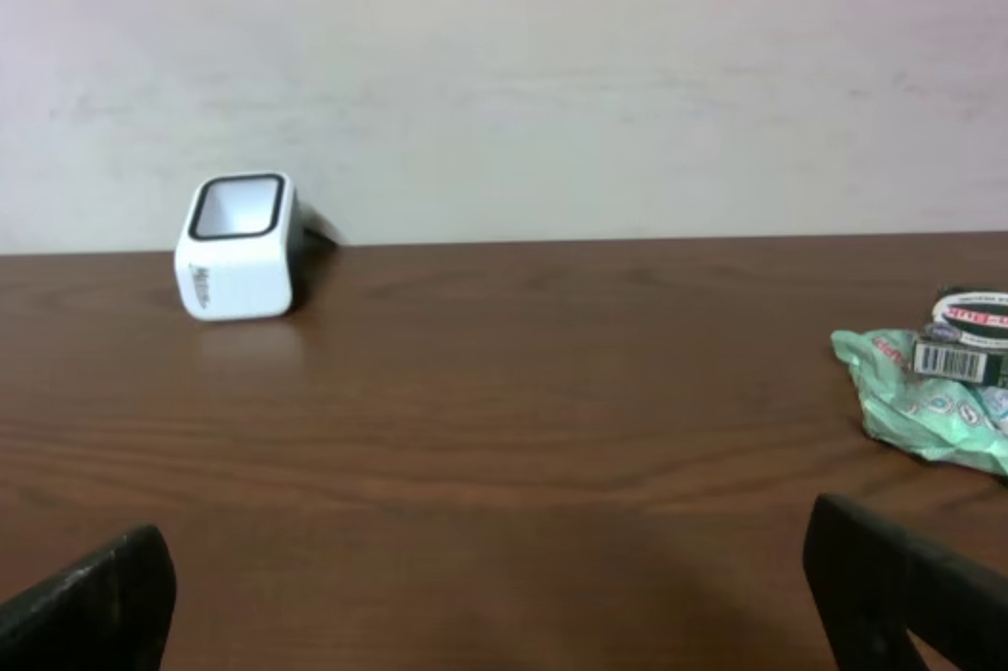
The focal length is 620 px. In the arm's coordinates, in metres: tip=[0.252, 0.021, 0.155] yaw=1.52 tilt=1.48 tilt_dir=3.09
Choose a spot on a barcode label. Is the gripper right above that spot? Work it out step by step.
Barcode label: pixel (951, 362)
Where the gripper would land: below the picture
Error right in the picture ≈ 0.252 m
Error up in the picture ≈ 0.219 m
Picture right, in the arm's axes = (cos(yaw), sin(yaw)) = (cos(1.52), sin(1.52)) = (0.051, 0.999)
Picture up, in the arm's axes = (-sin(yaw), cos(yaw)) = (-0.999, 0.051)
Move = error right · picture right + error up · picture up = 0.252 · (0.051, 0.999) + 0.219 · (-0.999, 0.051) = (-0.206, 0.263) m
New position = tip + move = (0.252, 0.021) + (-0.206, 0.263) = (0.046, 0.284) m
Length of the move = √((-0.206)² + 0.263²) = 0.334 m
Lined up (within 0.02 m)? 0.334 ≥ 0.02, so no
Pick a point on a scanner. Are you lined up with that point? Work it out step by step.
Scanner: pixel (240, 245)
Where the gripper would land: below the picture
Error right in the picture ≈ -0.178 m
Error up in the picture ≈ 0.369 m
Picture right, in the arm's axes = (cos(yaw), sin(yaw)) = (cos(1.52), sin(1.52)) = (0.051, 0.999)
Picture up, in the arm's axes = (-sin(yaw), cos(yaw)) = (-0.999, 0.051)
Move = error right · picture right + error up · picture up = -0.178 · (0.051, 0.999) + 0.369 · (-0.999, 0.051) = (-0.378, -0.159) m
New position = tip + move = (0.252, 0.021) + (-0.378, -0.159) = (-0.126, -0.138) m
Length of the move = √((-0.378)² + (-0.159)²) = 0.410 m
Lined up (within 0.02 m)? 0.410 ≥ 0.02, so no
